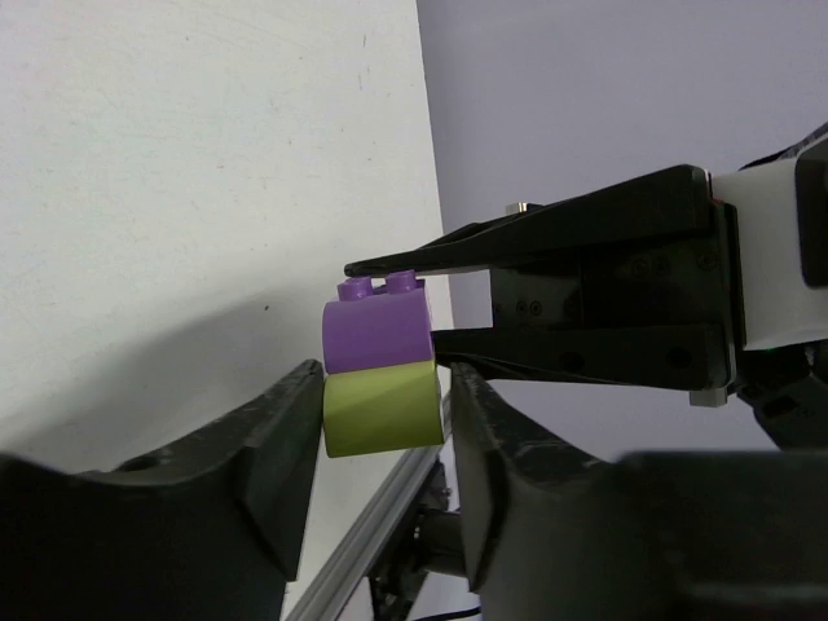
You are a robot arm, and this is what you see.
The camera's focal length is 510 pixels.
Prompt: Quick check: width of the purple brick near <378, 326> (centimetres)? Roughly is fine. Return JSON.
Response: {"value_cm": 3}

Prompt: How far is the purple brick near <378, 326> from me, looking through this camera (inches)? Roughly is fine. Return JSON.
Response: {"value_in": 6}

